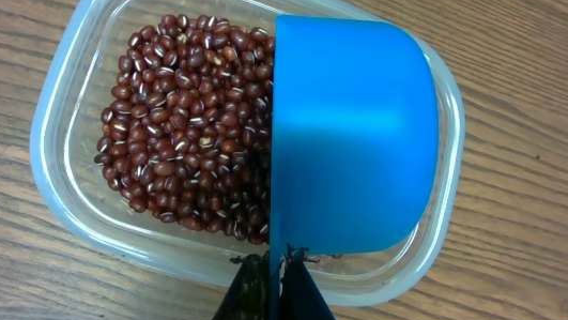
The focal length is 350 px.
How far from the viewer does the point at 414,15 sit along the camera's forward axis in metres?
0.225

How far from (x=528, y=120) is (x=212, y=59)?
8.74 inches

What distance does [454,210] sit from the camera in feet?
0.736

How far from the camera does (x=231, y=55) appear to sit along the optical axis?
147 millimetres

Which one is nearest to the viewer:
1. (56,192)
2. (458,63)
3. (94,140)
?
(56,192)

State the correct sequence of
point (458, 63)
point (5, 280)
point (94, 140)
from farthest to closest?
point (458, 63)
point (5, 280)
point (94, 140)

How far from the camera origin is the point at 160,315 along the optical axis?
0.611 feet

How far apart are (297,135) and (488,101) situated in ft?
0.620

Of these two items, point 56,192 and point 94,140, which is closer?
point 56,192

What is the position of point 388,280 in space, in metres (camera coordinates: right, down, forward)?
(0.041, 0.047, 0.137)

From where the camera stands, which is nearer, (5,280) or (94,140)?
(94,140)

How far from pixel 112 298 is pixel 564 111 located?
1.035 ft

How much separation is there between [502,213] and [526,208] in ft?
0.066

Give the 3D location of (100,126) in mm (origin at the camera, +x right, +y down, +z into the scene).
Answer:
(-76, -14, 142)

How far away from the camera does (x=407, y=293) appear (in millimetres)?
215

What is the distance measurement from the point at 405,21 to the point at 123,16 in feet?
0.569

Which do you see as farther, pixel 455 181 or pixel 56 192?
pixel 455 181

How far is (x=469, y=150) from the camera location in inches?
8.98

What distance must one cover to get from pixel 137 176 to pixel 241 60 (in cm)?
6.6

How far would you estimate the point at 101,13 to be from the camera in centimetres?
11.8

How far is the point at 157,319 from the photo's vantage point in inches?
7.31

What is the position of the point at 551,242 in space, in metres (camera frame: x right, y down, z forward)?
(0.183, 0.056, 0.239)

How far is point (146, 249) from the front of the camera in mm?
118
